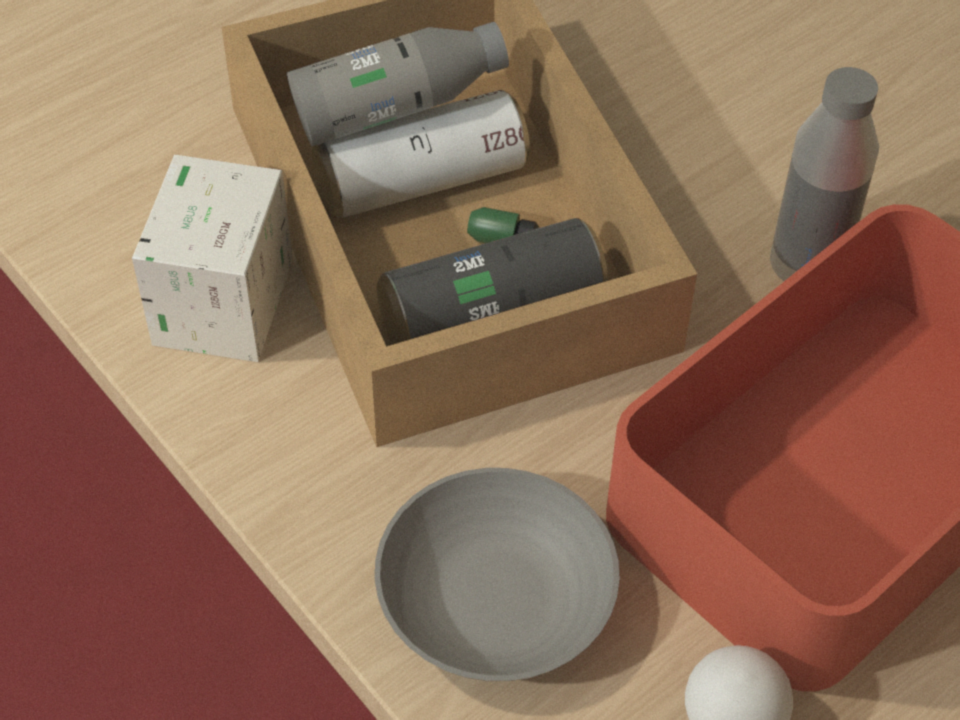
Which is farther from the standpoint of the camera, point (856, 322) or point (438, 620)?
point (856, 322)

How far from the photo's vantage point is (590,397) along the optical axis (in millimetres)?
1044

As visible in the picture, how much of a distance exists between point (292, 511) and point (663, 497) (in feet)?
0.724

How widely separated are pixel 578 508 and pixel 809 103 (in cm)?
39.2

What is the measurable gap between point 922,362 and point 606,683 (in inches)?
11.64

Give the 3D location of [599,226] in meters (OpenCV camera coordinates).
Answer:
(0.076, -0.085, 1.108)

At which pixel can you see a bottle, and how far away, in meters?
[393,79], 1.068 meters

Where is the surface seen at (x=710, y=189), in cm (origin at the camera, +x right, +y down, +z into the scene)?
(15.3, -11.3, 114.8)

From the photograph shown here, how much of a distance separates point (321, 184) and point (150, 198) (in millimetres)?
116

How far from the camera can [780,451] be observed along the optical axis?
101.8 centimetres

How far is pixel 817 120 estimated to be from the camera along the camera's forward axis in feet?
3.301

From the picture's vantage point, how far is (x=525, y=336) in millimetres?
990

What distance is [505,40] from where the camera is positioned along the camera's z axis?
1185mm

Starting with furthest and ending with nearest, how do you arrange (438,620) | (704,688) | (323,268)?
(323,268) → (438,620) → (704,688)

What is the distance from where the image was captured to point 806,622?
87.3cm

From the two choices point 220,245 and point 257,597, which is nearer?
point 220,245

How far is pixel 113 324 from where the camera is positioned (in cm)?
107.4

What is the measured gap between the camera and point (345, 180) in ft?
3.565

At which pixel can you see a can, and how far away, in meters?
(422,153), 1.098 meters
